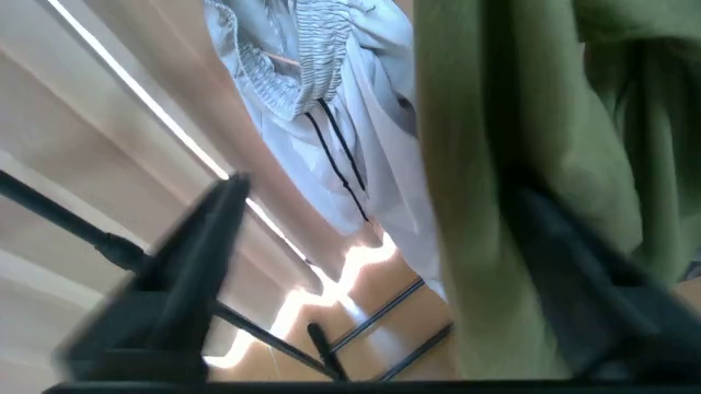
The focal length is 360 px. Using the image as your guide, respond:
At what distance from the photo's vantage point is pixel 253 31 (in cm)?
40.7

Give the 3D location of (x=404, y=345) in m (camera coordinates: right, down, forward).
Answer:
(0.165, 0.429, 1.011)

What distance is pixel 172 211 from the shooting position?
0.724 metres

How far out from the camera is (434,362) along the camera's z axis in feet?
3.165

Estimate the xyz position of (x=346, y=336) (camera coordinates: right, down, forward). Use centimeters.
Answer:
(0.0, 42.7, 107.2)

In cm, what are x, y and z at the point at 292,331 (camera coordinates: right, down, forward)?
(-17.1, 43.4, 113.1)

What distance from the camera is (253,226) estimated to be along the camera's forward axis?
901 mm

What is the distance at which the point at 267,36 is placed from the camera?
40.9cm

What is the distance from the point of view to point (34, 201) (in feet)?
1.161

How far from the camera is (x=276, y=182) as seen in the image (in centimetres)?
87.7

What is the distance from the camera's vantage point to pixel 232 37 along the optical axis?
0.399 m

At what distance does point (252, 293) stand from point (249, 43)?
0.766 m

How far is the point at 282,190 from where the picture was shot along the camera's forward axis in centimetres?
90.3
